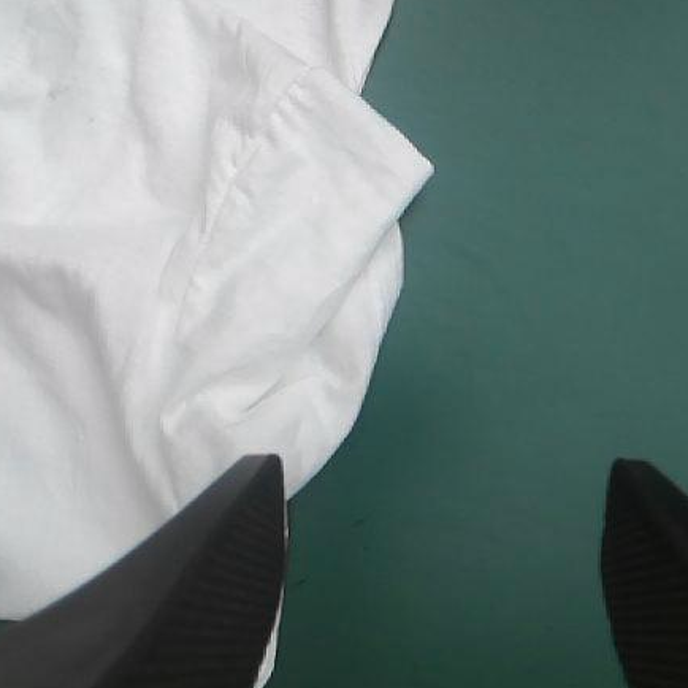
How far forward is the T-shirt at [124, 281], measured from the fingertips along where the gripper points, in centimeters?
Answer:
17.6 cm ahead.
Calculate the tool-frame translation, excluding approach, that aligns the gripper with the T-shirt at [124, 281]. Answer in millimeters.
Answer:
Shift 119 mm to the left and 22 mm down.
